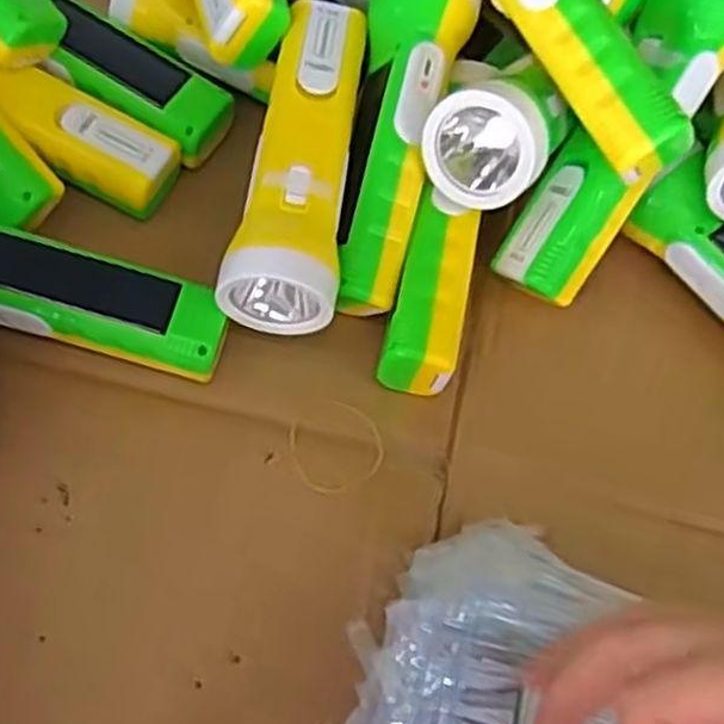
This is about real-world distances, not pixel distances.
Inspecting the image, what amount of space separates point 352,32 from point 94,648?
0.315 meters

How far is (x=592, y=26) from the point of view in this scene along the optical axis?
38.0 cm

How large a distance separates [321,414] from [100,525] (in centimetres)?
11.5

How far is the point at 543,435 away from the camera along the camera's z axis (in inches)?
16.76

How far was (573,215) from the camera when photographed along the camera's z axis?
417 mm

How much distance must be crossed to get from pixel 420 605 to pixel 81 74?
0.318 m

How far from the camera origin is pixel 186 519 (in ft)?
1.242

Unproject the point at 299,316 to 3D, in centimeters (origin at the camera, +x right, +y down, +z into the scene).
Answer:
(-3.0, -2.0, 38.5)

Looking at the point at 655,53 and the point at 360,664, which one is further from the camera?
the point at 655,53

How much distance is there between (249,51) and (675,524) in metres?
0.303

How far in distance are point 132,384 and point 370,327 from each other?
0.388 feet

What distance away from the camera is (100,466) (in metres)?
0.379

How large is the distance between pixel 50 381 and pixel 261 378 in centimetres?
10.0

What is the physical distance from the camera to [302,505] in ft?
1.270

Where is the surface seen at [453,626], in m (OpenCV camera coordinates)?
(0.036, 0.110, 0.356)

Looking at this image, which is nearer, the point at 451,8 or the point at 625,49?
the point at 625,49

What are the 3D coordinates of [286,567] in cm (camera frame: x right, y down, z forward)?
(-3.5, 9.2, 37.7)

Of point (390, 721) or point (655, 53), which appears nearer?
point (390, 721)

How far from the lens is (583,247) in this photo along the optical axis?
1.369 feet

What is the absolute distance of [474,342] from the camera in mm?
440

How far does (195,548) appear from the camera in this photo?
37.5 cm
